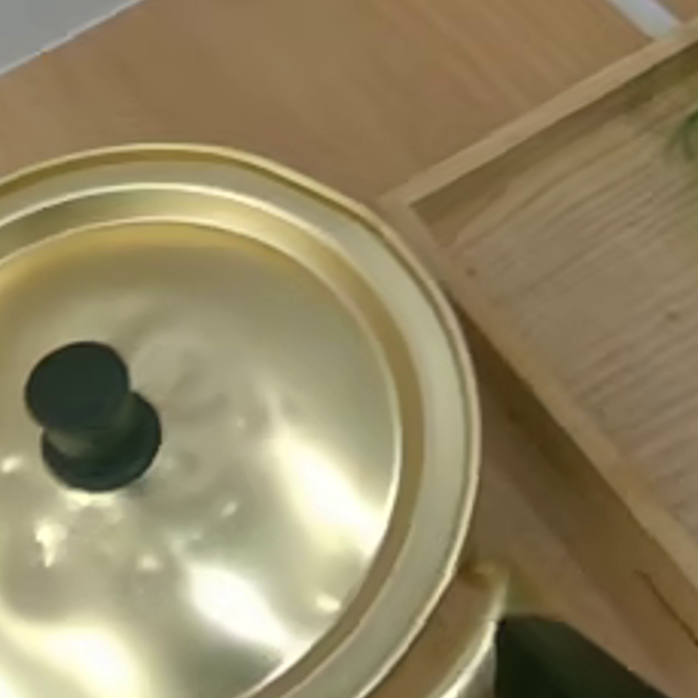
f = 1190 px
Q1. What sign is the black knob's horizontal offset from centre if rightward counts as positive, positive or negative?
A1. Negative

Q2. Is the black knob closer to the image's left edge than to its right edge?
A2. Yes

